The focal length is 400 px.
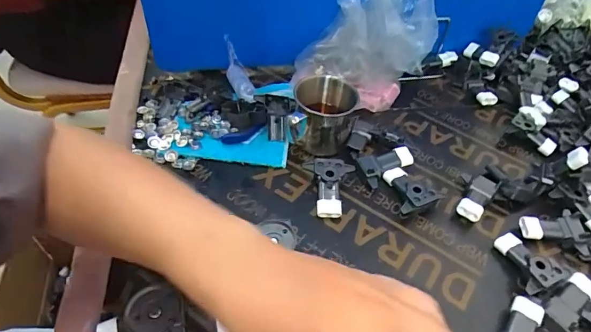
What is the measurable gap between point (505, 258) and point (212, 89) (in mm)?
399

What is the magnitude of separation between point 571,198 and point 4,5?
37.14 inches

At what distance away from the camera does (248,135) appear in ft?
1.611

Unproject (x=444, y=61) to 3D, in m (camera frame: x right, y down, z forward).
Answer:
(0.246, -0.173, 0.647)

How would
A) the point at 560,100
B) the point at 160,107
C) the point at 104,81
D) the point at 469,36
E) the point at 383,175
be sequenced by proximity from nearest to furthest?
the point at 383,175 → the point at 160,107 → the point at 560,100 → the point at 469,36 → the point at 104,81

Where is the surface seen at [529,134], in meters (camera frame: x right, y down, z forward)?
(0.321, -0.043, 0.529)

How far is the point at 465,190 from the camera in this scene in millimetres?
466

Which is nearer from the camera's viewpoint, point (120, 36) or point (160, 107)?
point (160, 107)

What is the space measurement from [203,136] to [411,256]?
0.907 feet

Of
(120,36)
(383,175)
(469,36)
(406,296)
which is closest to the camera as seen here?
(406,296)

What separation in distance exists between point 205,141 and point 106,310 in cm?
21.1

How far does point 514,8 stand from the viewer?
65.3 centimetres

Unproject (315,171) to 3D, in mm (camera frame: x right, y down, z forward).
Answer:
(23, 6, 450)

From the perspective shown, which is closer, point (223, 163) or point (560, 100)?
point (223, 163)

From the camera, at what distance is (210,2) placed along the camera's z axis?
59.2 cm

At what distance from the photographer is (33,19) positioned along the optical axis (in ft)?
3.083

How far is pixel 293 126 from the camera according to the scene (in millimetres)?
458

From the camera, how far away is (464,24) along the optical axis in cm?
65.3

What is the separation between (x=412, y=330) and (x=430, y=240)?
22.5 cm

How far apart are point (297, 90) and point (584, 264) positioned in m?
0.372

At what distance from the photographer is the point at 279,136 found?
0.510m

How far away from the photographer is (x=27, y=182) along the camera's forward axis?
0.258 metres

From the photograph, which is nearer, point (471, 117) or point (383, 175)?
point (383, 175)
